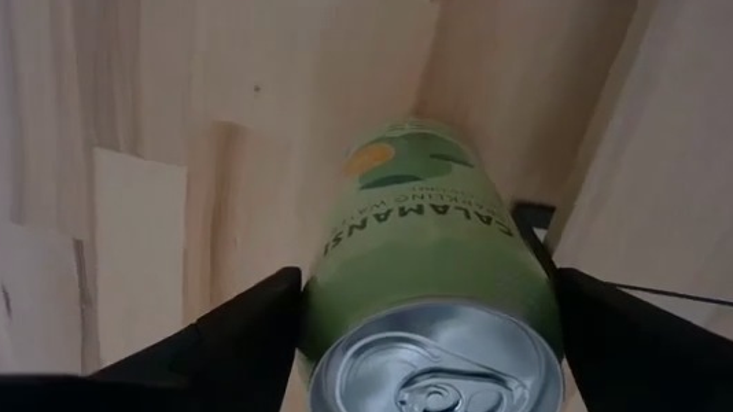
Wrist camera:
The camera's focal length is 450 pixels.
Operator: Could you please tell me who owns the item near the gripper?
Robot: Sorry, the photo can't show that.
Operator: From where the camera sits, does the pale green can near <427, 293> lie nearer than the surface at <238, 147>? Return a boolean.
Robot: true
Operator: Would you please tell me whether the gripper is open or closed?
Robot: Closed around an object.
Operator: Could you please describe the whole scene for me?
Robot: A green drink can with a silver top sits between two dark gripper fingers, with its printed label appearing upside down. Behind it is a light wooden surface with visible grain, and there is a pale panel on the right with a thin dark line near it.
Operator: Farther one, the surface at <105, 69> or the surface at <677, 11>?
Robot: It would be the surface at <105, 69>.
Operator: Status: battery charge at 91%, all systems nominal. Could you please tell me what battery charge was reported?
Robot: The reported battery charge is 91%.
